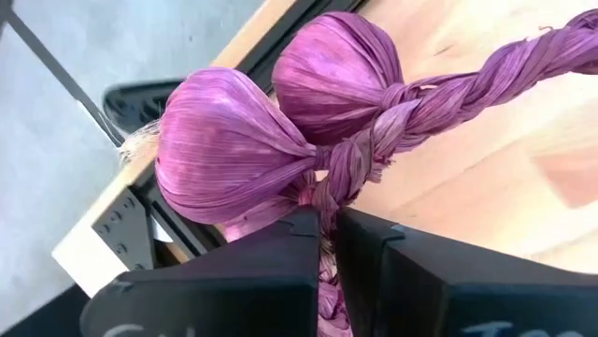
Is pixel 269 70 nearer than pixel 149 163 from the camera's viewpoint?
Yes

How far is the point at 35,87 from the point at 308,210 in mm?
1753

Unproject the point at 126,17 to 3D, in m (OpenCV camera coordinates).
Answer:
(-0.642, -0.566, 1.099)

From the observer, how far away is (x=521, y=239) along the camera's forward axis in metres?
0.147

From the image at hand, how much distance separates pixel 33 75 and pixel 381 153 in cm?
175.9

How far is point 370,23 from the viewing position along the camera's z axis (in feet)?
0.332

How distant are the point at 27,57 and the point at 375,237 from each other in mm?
1785

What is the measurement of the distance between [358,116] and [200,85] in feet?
0.172

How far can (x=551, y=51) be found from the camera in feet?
0.256

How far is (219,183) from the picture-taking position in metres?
0.096

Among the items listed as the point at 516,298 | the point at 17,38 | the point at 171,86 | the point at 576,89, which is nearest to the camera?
the point at 516,298

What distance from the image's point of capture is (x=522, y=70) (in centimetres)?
8.1

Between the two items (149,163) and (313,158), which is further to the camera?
(149,163)

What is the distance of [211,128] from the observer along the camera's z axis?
0.091 meters

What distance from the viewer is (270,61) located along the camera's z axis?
147mm

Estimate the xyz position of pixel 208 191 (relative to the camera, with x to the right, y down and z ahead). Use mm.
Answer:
(-30, 6, 97)

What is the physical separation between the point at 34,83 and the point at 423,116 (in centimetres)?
177.5

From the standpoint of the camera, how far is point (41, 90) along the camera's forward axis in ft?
4.344

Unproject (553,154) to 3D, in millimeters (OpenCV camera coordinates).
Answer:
(112, -7, 132)

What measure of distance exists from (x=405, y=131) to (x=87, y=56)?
4.903ft

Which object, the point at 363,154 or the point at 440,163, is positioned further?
the point at 440,163

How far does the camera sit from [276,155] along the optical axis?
97mm

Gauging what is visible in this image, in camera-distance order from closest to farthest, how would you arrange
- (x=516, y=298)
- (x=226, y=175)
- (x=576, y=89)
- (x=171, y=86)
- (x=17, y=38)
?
(x=516, y=298) < (x=226, y=175) < (x=576, y=89) < (x=171, y=86) < (x=17, y=38)
